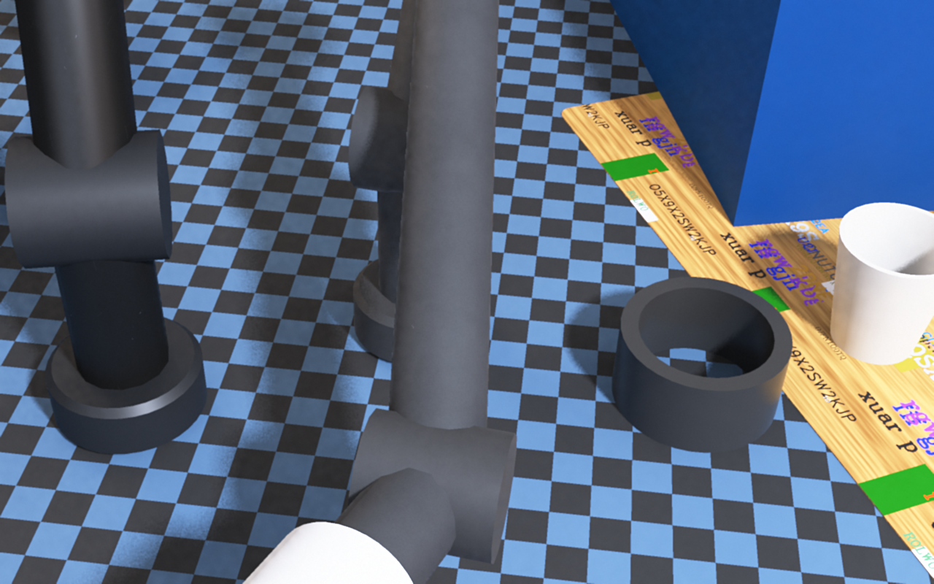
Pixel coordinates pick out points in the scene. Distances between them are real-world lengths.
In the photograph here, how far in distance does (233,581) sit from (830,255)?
450 millimetres

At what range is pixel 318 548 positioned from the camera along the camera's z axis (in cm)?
46.0

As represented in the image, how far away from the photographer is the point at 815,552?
65.5 cm

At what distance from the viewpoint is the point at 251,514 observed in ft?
2.171

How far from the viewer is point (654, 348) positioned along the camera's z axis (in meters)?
0.764

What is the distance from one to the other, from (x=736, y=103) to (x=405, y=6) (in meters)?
0.264

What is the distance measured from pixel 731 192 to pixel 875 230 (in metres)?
0.120

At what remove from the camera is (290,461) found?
690 millimetres

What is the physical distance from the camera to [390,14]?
1.084 metres

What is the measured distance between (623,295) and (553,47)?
31.7 cm

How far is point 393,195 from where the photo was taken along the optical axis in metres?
0.691

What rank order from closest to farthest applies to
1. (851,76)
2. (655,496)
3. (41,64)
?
1. (41,64)
2. (655,496)
3. (851,76)

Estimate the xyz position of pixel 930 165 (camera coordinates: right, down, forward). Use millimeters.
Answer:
(314, -86, 861)

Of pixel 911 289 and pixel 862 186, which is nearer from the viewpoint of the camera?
pixel 911 289

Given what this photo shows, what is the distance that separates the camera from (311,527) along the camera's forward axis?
474mm

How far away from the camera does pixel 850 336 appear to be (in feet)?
2.495

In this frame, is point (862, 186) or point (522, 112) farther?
point (522, 112)

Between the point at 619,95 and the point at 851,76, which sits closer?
the point at 851,76

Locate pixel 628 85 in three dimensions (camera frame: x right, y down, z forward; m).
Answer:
(0.128, -0.163, 1.007)

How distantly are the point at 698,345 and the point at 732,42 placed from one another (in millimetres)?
212

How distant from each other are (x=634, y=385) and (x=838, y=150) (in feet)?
0.821

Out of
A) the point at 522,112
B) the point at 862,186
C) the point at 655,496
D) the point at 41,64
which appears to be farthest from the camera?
the point at 522,112

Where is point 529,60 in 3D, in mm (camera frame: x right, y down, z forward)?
(51, -188, 1032)
